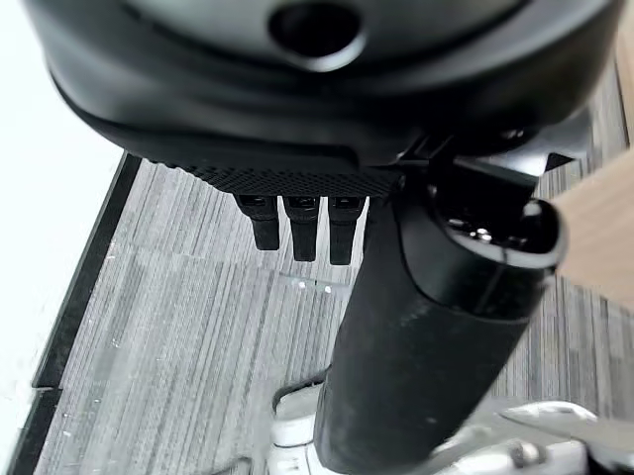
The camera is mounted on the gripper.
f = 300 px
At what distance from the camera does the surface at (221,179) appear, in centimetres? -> Seen from the camera, the surface at (221,179) lies at a depth of 7.7 centimetres.
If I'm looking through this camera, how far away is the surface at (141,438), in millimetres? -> The surface at (141,438) sits 448 millimetres from the camera.
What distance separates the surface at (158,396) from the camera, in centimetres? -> The range from the camera to the surface at (158,396) is 46.4 centimetres.
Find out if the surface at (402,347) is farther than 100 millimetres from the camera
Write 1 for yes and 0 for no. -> 0
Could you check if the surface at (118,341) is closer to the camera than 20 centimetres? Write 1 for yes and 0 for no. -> 0
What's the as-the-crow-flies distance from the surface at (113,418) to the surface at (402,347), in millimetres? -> The surface at (113,418) and the surface at (402,347) are 561 millimetres apart.
